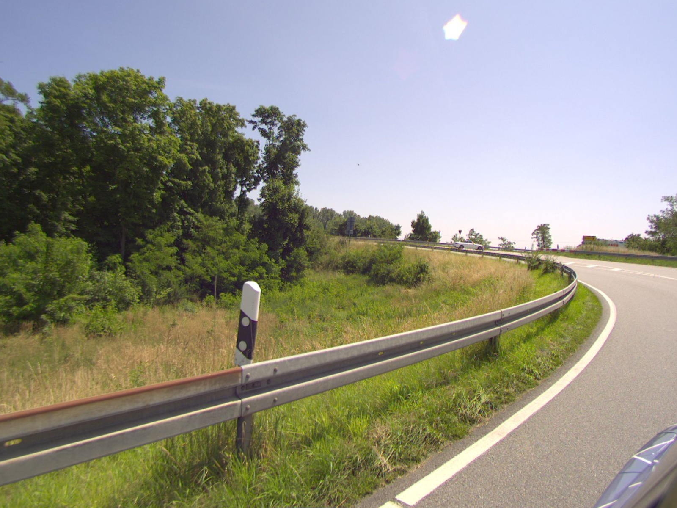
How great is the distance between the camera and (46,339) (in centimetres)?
1739

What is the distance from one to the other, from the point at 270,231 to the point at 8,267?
751 inches

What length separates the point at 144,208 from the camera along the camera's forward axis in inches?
1219

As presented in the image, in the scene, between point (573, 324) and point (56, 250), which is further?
point (56, 250)

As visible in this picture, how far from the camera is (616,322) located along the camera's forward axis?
920 cm

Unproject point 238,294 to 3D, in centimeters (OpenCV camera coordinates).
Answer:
(-758, 295, 3117)

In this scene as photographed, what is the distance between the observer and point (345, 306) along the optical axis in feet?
106

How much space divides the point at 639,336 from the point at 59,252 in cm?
2465

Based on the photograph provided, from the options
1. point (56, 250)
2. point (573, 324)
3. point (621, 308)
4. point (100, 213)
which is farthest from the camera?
point (100, 213)

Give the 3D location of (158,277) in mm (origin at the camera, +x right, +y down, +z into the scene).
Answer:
(-13967, 1713, 31598)

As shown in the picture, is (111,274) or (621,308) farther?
(111,274)

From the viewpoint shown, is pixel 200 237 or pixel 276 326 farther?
pixel 200 237

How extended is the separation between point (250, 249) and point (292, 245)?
675 centimetres

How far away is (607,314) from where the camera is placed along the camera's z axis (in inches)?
410

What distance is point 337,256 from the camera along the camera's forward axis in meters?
62.1

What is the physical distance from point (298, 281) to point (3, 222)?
25.6 metres

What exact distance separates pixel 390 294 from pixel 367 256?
50.8ft

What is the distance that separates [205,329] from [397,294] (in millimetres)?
21726

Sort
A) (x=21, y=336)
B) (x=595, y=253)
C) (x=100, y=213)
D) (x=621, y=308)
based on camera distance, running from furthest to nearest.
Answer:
(x=595, y=253) > (x=100, y=213) > (x=21, y=336) > (x=621, y=308)

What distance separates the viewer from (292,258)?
39.1 meters

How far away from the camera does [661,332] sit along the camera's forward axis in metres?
8.21

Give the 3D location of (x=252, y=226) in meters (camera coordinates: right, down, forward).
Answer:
(-7.66, -2.37, 36.74)

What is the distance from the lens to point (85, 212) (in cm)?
3335
